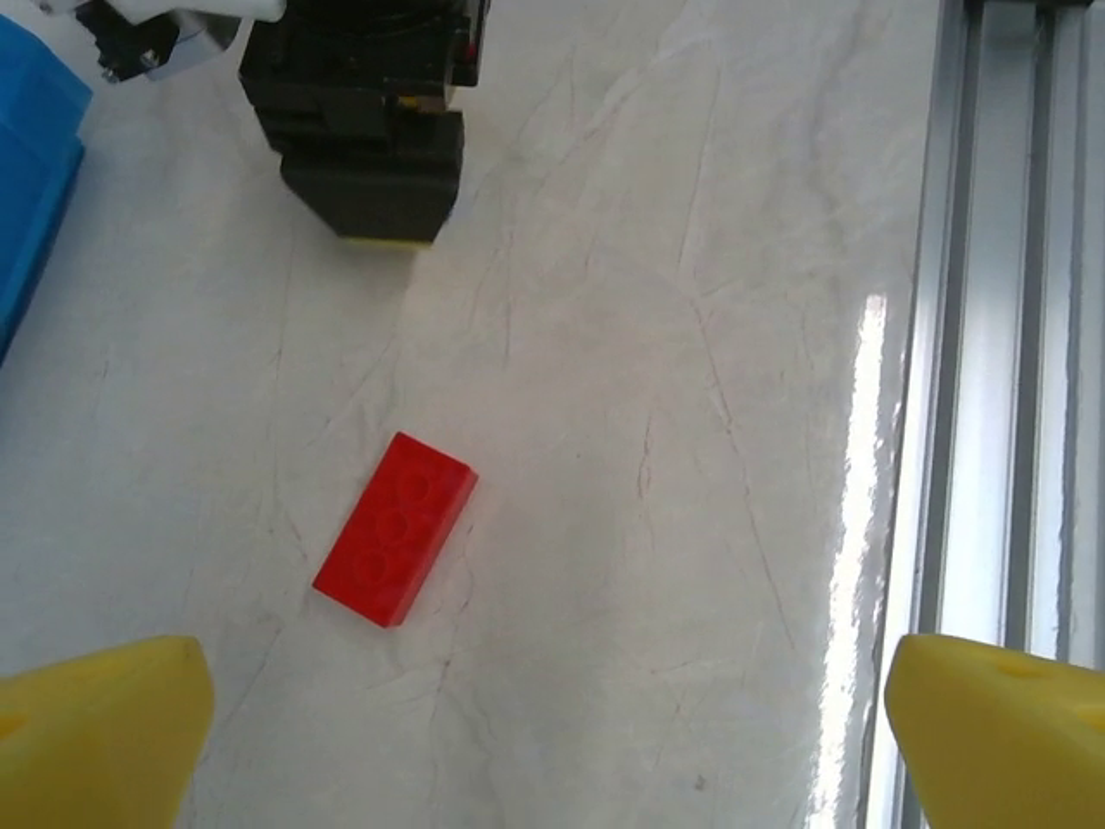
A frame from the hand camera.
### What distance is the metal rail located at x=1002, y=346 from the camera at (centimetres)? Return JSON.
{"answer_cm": 26.3}

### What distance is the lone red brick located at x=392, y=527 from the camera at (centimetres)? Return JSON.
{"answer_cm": 24.4}

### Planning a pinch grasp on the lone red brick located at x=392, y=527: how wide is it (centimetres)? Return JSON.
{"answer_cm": 3.5}

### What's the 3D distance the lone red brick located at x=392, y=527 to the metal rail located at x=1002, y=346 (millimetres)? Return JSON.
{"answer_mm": 244}

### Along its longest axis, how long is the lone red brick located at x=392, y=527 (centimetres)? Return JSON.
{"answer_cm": 6.3}

